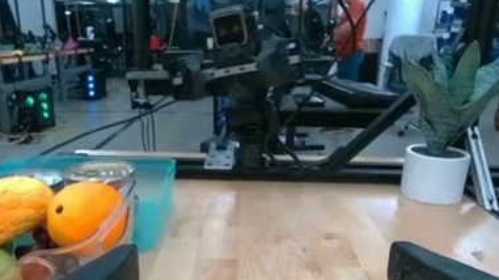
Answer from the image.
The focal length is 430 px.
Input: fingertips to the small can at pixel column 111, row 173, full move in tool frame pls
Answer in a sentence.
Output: It's 0.150 m to the left, 0.110 m down and 0.399 m forward.
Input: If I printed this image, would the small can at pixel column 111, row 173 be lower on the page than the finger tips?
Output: No.
